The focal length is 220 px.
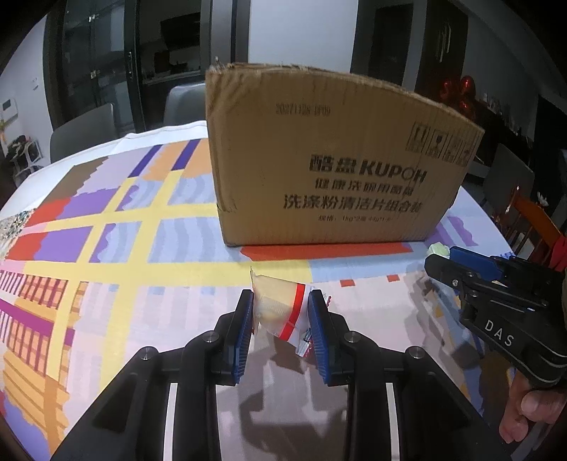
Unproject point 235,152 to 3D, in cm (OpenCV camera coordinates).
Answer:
(-2.8, -5.5, 12.6)

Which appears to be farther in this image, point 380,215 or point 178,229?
point 178,229

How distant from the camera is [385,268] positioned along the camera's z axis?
7.54 inches

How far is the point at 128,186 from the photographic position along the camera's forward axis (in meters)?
0.27

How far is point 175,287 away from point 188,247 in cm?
4.4

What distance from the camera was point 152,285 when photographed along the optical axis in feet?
0.54

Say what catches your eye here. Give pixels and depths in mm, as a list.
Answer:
- patterned bench (106, 220): 216 mm

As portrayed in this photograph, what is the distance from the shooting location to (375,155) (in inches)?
5.22

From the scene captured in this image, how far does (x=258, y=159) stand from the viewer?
0.13 metres

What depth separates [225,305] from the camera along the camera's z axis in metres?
0.16

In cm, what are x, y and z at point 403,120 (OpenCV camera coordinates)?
(8.1, -8.0, 11.1)

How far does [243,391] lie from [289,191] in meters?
0.14

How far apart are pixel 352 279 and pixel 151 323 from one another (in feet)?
0.56

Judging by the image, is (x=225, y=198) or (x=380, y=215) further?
(x=380, y=215)

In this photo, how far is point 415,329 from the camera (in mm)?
148

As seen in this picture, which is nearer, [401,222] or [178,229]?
[401,222]

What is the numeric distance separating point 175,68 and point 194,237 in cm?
352.2

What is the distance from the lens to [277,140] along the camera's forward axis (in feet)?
0.40
